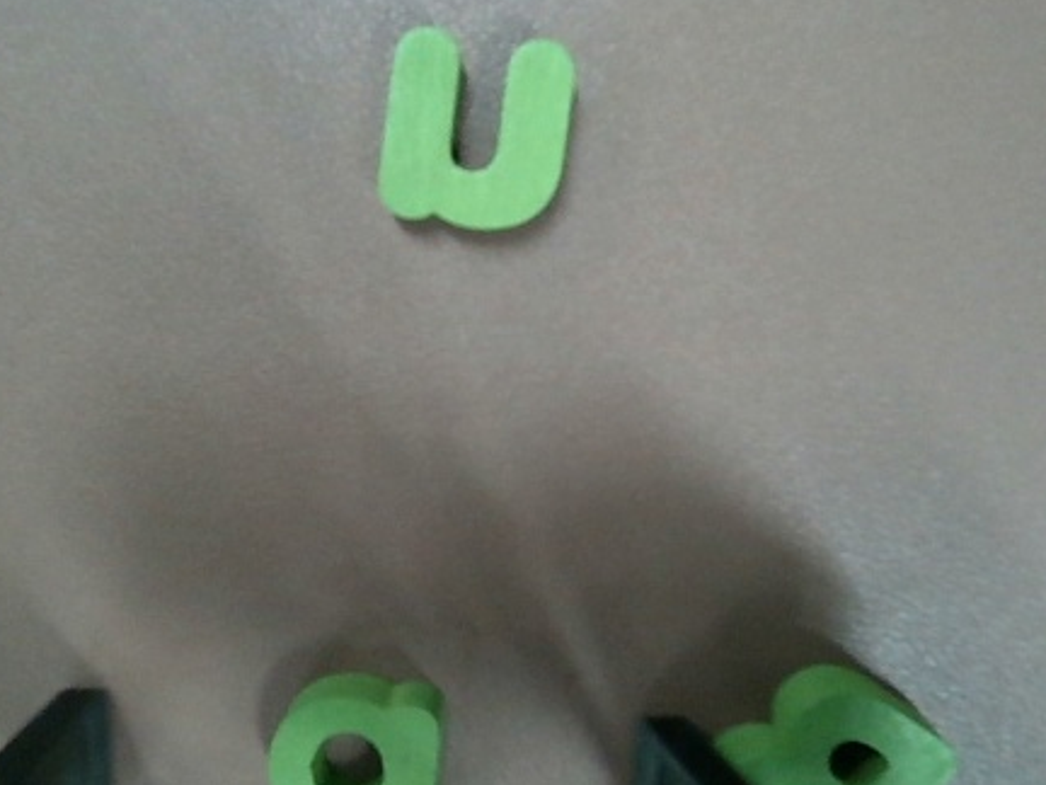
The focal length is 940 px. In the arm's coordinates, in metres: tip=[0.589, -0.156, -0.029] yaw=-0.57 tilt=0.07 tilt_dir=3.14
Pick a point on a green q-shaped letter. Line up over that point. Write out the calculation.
Green q-shaped letter: pixel (361, 776)
Where the gripper would land: (382, 738)
Gap right in the picture ≈ -0.001 m
Gap up in the picture ≈ 0.005 m (measured in the arm's xy plane; from this camera angle, the point appears below the landing spot)
Picture right, in the arm's axes = (cos(yaw), sin(yaw)) = (cos(-0.57), sin(-0.57)) = (0.842, -0.540)
Picture up, in the arm's axes = (-sin(yaw), cos(yaw)) = (0.540, 0.842)
Move = gap right * picture right + gap up * picture up = -0.001 * (0.842, -0.540) + 0.005 * (0.540, 0.842) = (0.002, 0.005) m
New position = tip + move = (0.589, -0.156) + (0.002, 0.005) = (0.591, -0.151) m
Length of the move = sqrt(0.002^2 + 0.005^2) = 0.005 m
Lined up before the move (within 0.02 m)? 0.005 < 0.02, so yes
